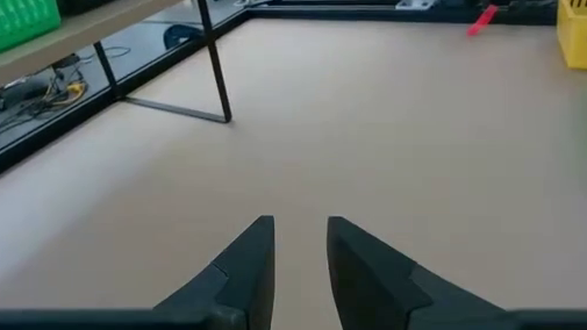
The camera is separated from pixel 421,84 by 422 mm.
Measured from the camera, pixel 337,162 sits behind pixel 134,303 by 90 mm.
Seen from the camera, pixel 510,29 lies at a depth of 503 mm.
The distance between the lens and pixel 288,128 is 388 mm.
Between pixel 441,69 and pixel 510,29, the distance is 141 mm.
In the depth comparison of pixel 5,120 and pixel 441,69, the closer one is pixel 441,69.
